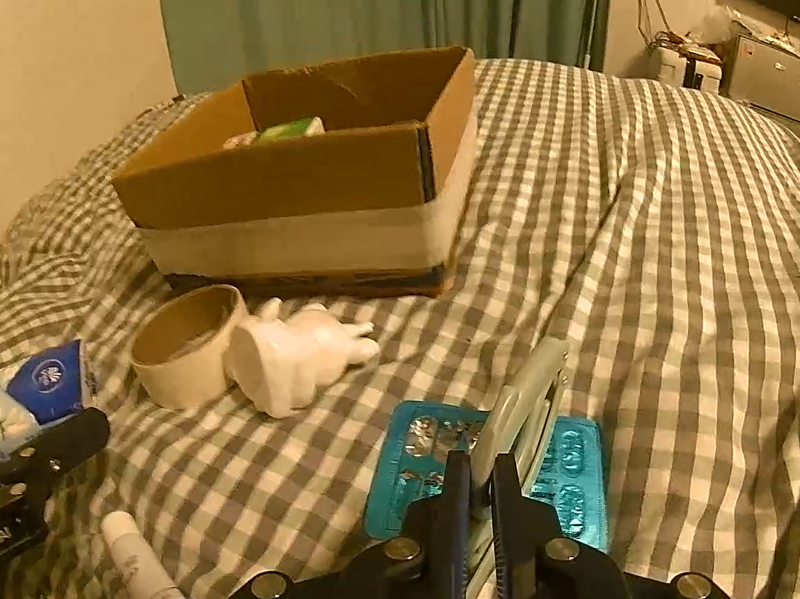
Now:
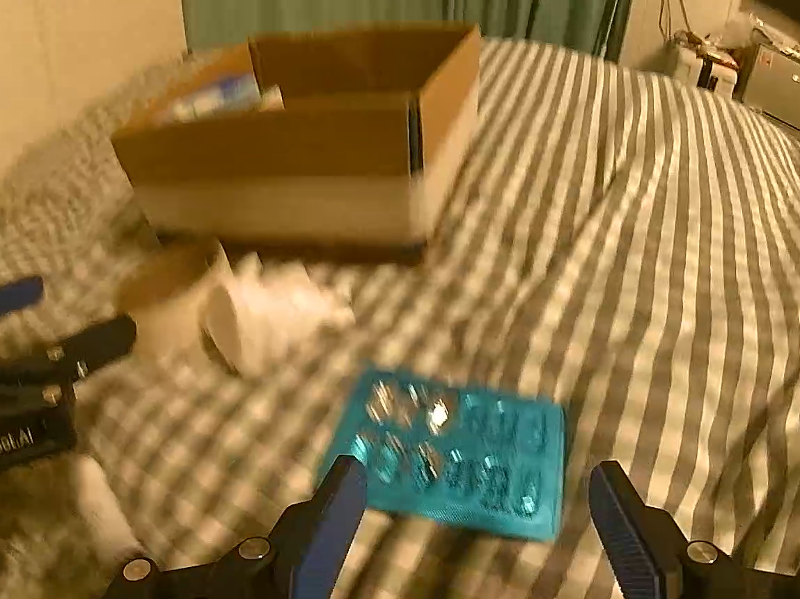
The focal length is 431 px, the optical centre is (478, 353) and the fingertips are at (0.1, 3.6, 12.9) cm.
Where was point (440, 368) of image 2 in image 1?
[471, 395]
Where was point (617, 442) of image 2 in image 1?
[655, 451]
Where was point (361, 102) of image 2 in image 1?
[367, 134]
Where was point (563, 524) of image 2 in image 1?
[610, 540]
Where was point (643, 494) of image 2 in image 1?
[685, 500]
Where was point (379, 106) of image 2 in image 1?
[387, 138]
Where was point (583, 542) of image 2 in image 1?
[631, 555]
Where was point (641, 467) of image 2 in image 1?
[680, 473]
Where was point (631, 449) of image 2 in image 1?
[669, 456]
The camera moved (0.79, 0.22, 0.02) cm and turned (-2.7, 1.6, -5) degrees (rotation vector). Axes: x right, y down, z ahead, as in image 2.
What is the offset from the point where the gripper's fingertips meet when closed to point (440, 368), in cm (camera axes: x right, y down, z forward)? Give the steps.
Same point in image 1: (471, 395)
Lens distortion: small
Corrected for the turn = (471, 395) rotated by (2.7, -1.6, 5) degrees = (456, 373)
Shift in x = 456 − 440 = 16 px
Pixels from centre = 456 − 478 = -22 px
Depth = (focal length × move right − pixels from centre × move ahead) / shift = (431 × 0.79 − (-22) × 0.02) / 16 = (340.49 − (-0.44)) / 16 = 340.93 / 16 = 21.3 cm
Right of the camera = (x − centre x) × depth / focal length = (440 − 478) × 21.3 / 431 = -1.9 cm
Down from the camera = (y − centre y) × depth / focal length = (368 − 353) × 21.3 / 431 = 0.7 cm
Offset = (right, down, depth) − fingertips = (-1.9, 0.7, 21.3) − (0.1, 3.6, 12.9) = (-2.0, -2.9, 8.4) cm
Between the fingers? no
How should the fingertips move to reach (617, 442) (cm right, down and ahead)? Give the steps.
Same point in image 1: (655, 451)
Lens distortion: too large to triangulate
Estimated depth ≈ 16.5 cm
Right of the camera ≈ 5.6 cm
Down from the camera ≈ 3.6 cm
Offset = (right, down, depth) − fingertips = (5.6, 3.6, 16.5) − (0.1, 3.6, 12.9) = (5.5, 0.0, 3.6) cm
Between the fingers? no
